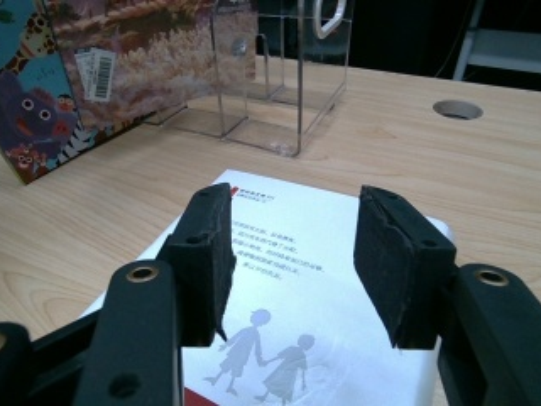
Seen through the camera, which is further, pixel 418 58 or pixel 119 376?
pixel 418 58

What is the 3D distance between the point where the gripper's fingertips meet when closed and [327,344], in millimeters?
64

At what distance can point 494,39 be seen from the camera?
1526 millimetres

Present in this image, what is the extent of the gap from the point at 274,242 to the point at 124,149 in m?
0.231

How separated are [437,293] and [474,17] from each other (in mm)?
1797

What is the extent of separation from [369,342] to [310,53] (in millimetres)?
223

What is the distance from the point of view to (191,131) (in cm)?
37.9

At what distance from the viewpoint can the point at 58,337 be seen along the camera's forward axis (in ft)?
0.209

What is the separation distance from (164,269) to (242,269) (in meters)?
0.112

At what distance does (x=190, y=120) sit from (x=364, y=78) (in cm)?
23.4

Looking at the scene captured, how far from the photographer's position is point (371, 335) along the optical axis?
15.3cm

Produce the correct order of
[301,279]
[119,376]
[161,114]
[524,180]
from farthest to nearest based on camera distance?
1. [161,114]
2. [524,180]
3. [301,279]
4. [119,376]

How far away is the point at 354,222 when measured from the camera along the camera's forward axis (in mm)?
206

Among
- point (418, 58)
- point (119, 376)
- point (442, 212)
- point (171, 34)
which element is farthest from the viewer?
point (418, 58)

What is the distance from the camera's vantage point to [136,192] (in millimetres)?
303

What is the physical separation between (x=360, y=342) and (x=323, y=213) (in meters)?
0.080

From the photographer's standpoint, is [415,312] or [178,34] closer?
[415,312]

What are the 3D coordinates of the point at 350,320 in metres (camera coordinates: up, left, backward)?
(-0.051, -0.035, -0.159)

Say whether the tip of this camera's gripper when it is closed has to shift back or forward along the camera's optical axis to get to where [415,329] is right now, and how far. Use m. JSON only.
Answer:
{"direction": "back", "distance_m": 0.031}

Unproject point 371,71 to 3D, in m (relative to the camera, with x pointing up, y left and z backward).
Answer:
(0.175, -0.134, -0.492)

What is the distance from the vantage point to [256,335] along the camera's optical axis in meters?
0.153

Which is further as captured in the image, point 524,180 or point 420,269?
point 524,180

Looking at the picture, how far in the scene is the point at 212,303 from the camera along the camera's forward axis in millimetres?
78

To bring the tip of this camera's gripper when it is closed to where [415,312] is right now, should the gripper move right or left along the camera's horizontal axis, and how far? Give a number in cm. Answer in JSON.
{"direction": "right", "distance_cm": 2.4}

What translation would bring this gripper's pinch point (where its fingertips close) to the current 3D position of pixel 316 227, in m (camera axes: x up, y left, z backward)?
(-0.005, -0.019, -0.091)

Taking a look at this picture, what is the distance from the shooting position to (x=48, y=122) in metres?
0.319

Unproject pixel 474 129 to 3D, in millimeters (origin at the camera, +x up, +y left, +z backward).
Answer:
(72, -201, -363)
